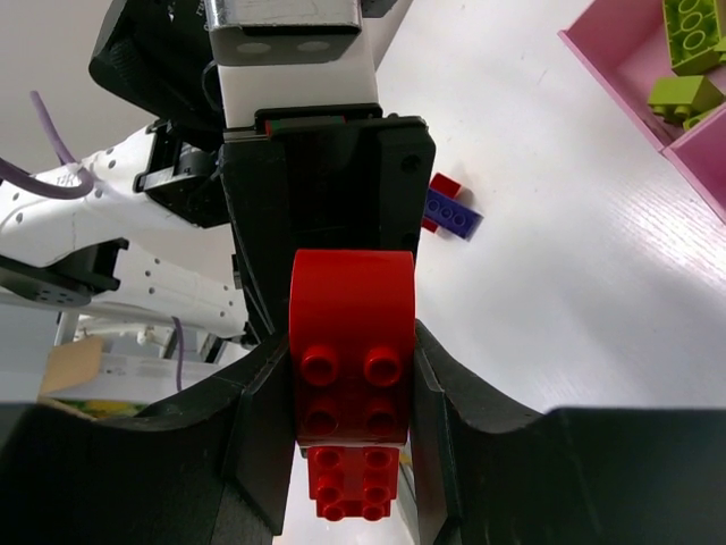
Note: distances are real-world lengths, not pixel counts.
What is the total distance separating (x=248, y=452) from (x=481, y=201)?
1.453ft

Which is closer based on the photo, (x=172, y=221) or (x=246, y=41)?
(x=246, y=41)

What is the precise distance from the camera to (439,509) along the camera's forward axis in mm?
70

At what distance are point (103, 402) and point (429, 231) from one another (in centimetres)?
71.5

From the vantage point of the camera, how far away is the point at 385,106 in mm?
716

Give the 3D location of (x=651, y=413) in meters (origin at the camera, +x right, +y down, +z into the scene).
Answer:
(0.021, 0.011, 0.034)

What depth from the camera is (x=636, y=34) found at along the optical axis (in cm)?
35.7

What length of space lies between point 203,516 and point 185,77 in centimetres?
19.3

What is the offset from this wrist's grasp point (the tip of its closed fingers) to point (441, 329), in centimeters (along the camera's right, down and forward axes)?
(8.2, 4.8, 34.4)

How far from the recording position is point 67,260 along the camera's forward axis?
0.407 metres

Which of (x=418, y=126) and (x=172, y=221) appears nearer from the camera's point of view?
(x=418, y=126)

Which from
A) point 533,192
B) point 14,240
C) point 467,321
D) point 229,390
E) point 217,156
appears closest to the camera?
point 229,390

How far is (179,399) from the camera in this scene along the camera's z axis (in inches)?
3.17

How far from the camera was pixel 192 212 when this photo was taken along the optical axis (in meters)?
0.293

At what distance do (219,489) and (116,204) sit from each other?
290mm

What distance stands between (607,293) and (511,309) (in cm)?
9.3

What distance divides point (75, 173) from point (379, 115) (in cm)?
26.3

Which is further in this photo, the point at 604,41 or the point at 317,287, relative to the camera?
the point at 604,41

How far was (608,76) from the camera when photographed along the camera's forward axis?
0.335 meters

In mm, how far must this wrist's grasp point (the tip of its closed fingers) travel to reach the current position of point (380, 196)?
52

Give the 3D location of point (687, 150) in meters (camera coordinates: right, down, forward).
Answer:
(0.187, -0.070, 0.261)

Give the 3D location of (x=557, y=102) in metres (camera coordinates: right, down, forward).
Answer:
(0.180, -0.162, 0.430)

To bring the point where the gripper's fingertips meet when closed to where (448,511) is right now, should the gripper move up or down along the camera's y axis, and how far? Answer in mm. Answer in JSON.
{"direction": "down", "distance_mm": 17}

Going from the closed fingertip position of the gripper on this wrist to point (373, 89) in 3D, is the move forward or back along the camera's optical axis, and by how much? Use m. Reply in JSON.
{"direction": "forward", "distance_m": 0.023}

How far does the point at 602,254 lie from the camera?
1.172 feet

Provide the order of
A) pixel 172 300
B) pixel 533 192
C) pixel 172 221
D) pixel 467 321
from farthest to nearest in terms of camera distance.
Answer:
pixel 172 300
pixel 467 321
pixel 533 192
pixel 172 221

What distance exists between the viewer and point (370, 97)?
0.566ft
